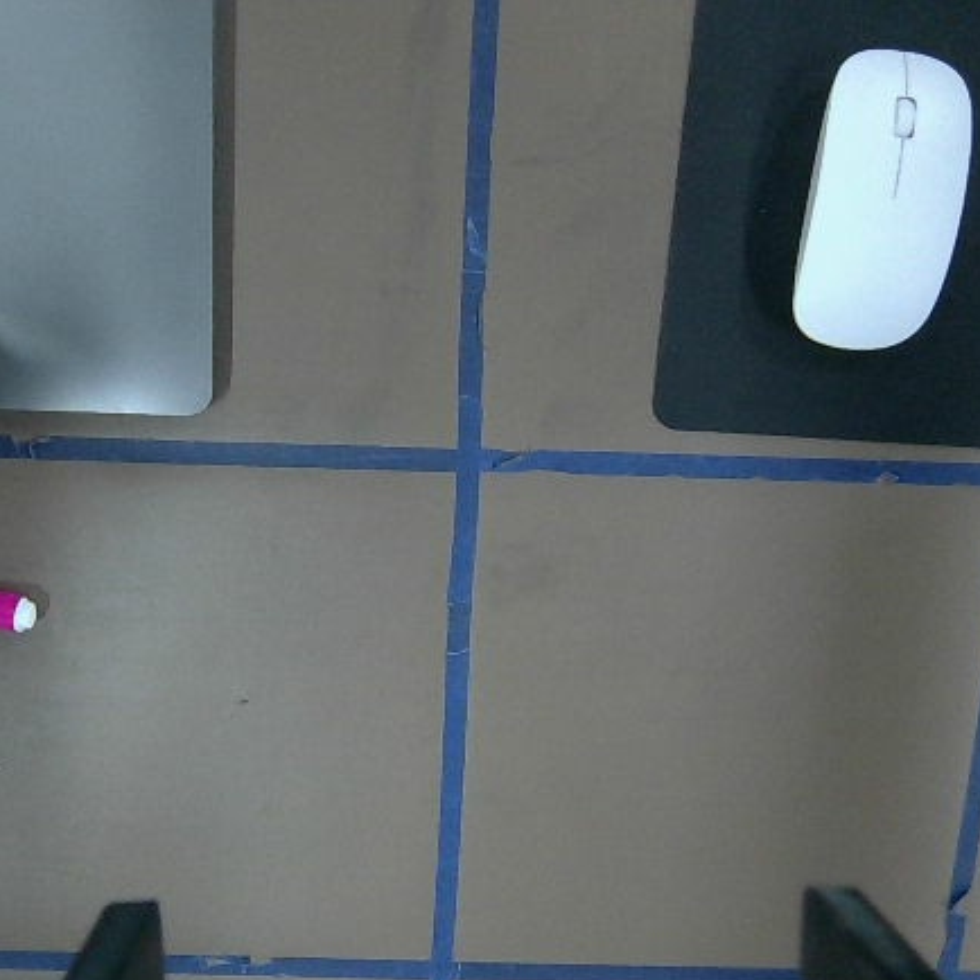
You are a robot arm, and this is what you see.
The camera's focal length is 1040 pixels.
How much space is there between your fingertips and the mouse? Answer: 35.5 centimetres
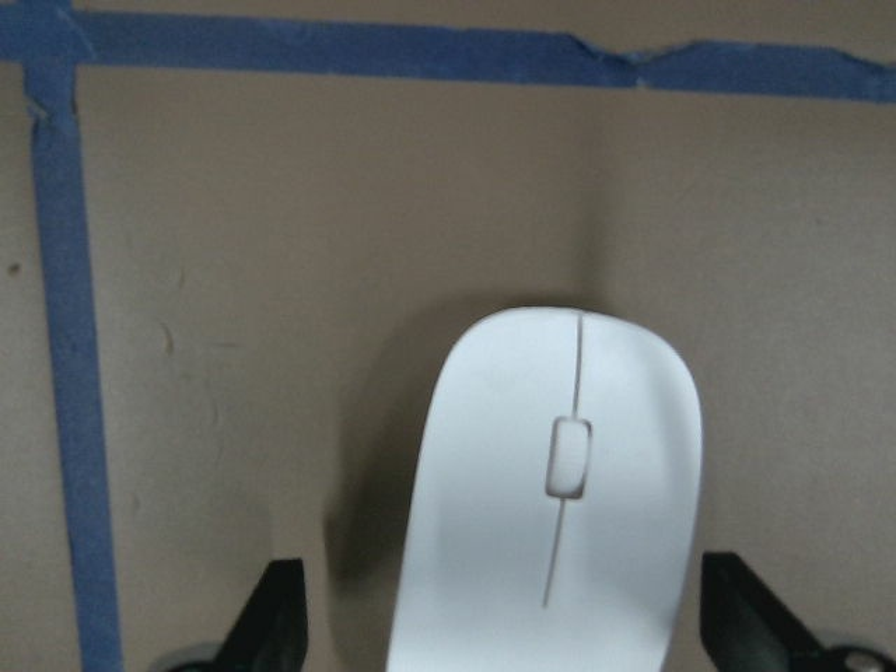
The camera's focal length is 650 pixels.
How much space is there between your fingertips and the mouse? Answer: 3.8 centimetres
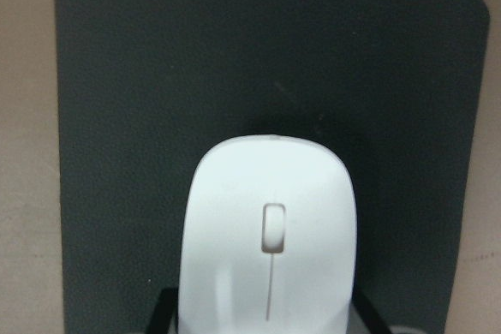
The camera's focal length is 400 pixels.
How much space is there between your fingertips and the mouse? Answer: 4.5 centimetres
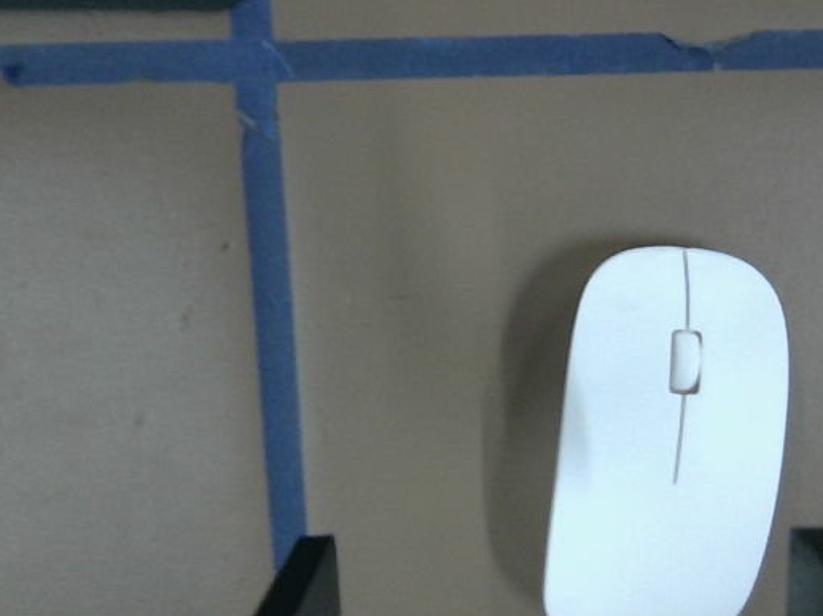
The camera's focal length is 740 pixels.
How much space is there between your fingertips and the mouse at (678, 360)? Answer: 5.4 centimetres
